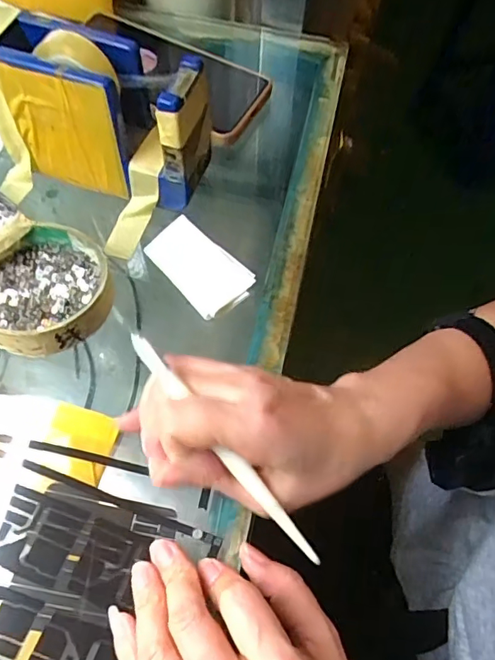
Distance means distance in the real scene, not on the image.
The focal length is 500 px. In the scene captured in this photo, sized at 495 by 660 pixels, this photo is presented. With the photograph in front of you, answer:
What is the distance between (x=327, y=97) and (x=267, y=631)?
40.5 centimetres

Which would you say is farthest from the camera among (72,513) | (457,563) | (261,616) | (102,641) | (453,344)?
(457,563)

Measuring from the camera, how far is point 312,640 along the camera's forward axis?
0.695 feet

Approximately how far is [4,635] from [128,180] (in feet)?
0.902

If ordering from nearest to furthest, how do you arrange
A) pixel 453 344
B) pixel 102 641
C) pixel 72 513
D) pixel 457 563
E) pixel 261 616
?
pixel 261 616 → pixel 102 641 → pixel 72 513 → pixel 453 344 → pixel 457 563

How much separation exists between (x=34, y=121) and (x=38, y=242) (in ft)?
0.240

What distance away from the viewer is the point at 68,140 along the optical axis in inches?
13.43

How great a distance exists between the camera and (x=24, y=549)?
231 millimetres

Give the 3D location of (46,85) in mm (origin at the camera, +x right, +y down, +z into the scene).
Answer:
(-114, -135, 314)

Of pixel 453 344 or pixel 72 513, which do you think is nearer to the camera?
pixel 72 513

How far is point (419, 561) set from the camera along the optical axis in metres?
0.389

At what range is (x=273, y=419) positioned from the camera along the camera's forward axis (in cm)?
22.0

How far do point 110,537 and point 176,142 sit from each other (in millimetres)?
224

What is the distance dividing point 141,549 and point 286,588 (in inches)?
2.96

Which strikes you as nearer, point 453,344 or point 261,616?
point 261,616

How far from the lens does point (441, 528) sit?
1.310 feet

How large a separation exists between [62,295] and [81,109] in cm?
10.7

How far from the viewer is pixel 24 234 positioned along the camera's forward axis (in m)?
0.326

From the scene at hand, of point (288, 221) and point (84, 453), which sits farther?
point (288, 221)

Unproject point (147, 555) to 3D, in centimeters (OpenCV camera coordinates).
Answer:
(-5.0, 11.3, 23.9)

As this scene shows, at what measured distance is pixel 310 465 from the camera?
0.764 feet

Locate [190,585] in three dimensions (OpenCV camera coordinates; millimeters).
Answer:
(-26, 116, 214)

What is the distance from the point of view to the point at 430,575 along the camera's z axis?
0.377 m
